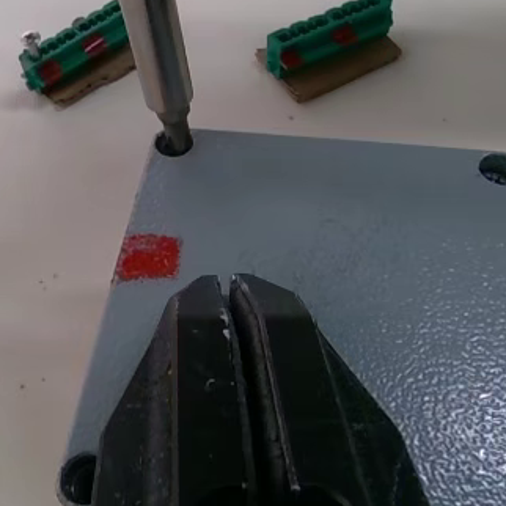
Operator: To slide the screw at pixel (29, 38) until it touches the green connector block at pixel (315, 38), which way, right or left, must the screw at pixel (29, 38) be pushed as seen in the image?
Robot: Right.
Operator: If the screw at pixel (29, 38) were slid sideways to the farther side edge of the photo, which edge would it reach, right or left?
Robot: Right.
